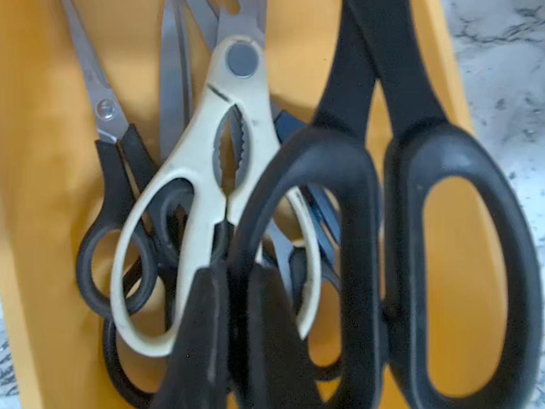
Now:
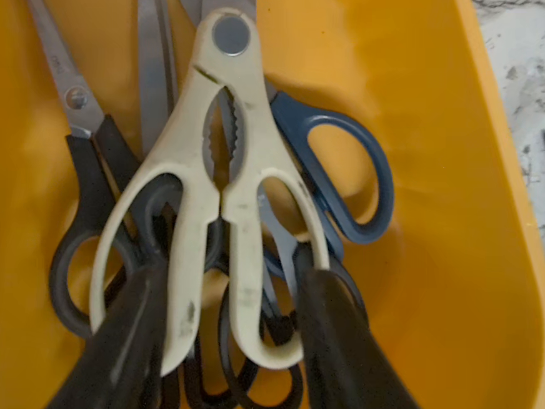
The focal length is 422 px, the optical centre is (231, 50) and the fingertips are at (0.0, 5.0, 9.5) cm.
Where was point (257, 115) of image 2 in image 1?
[262, 131]
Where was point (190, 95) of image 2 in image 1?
[204, 110]
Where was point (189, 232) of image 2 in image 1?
[198, 231]
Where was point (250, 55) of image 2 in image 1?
[258, 78]
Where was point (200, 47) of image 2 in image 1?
[214, 68]
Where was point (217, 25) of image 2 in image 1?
[230, 50]
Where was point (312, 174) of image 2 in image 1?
[309, 187]
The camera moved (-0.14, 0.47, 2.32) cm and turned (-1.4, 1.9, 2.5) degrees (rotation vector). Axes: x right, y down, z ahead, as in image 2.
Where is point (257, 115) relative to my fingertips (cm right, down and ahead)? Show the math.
Same point in image 1: (262, 131)
Lens distortion: small
With the camera's turn undone = (262, 131) rotated by (1.4, -1.9, -2.5) degrees = (251, 119)
Parallax in x = 251 - 257 = -6 px, too small to triangulate
Depth by eye ≈ 16.2 cm
Right of the camera ≈ 1.0 cm
Down from the camera ≈ 2.3 cm
Offset = (right, down, depth) - fingertips = (1.0, 2.3, 16.2) - (0.0, 5.0, 9.5) = (1.0, -2.7, 6.7) cm
If I closed now, would that point be between the fingertips? no
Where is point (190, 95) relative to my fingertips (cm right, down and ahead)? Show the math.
Same point in image 1: (204, 110)
Lens distortion: small
With the camera's turn undone = (204, 110) rotated by (1.4, -1.9, -2.5) degrees = (192, 101)
Parallax in y = 101 - 95 = 6 px, too small to triangulate
Depth by eye ≈ 15.9 cm
Right of the camera = (x - centre x) · depth / focal length = (190 - 231) · 15.9 / 422 = -1.5 cm
Down from the camera = (y - centre y) · depth / focal length = (95 - 50) · 15.9 / 422 = 1.7 cm
Offset = (right, down, depth) - fingertips = (-1.5, 1.7, 15.9) - (0.0, 5.0, 9.5) = (-1.5, -3.3, 6.4) cm
If I closed now, would that point be between the fingertips? no
